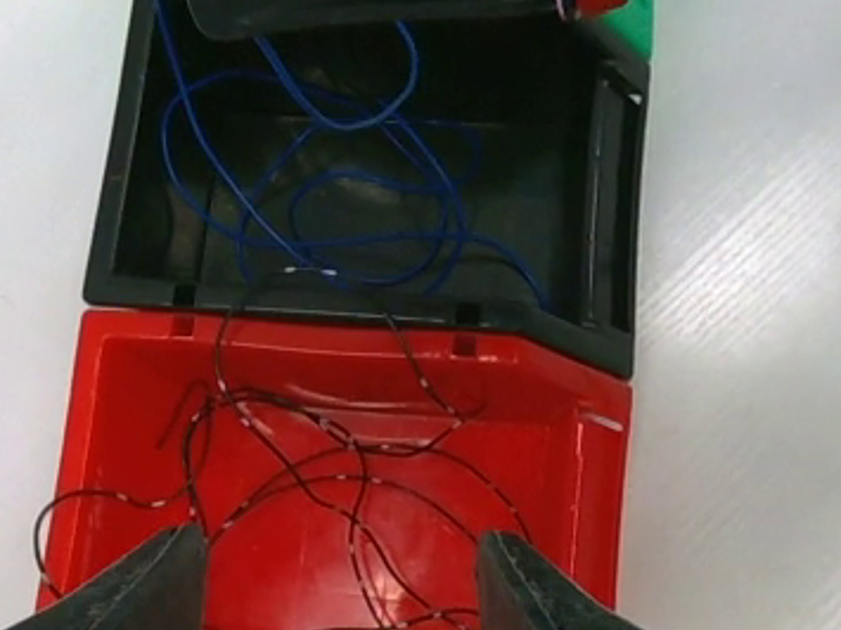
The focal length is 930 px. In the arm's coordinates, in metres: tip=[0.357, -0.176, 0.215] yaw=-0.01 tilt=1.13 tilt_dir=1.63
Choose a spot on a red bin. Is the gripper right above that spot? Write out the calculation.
Red bin: at (593, 550)
Going straight down, the gripper lands at: (440, 612)
Error right in the image ≈ 0.053 m
Error up in the image ≈ 0.017 m
Image right, in the arm's axes = (cos(yaw), sin(yaw)) = (cos(-0.01), sin(-0.01)) = (1.000, -0.010)
Image up, in the arm's axes = (-sin(yaw), cos(yaw)) = (0.010, 1.000)
Move = error right * image right + error up * image up = 0.053 * (1.000, -0.010) + 0.017 * (0.010, 1.000) = (0.053, 0.016) m
New position = tip + move = (0.357, -0.176) + (0.053, 0.016) = (0.410, -0.160) m
Length of the move = sqrt(0.053^2 + 0.016^2) = 0.055 m
Lined up (within 0.02 m)? 0.055 >= 0.02, so no
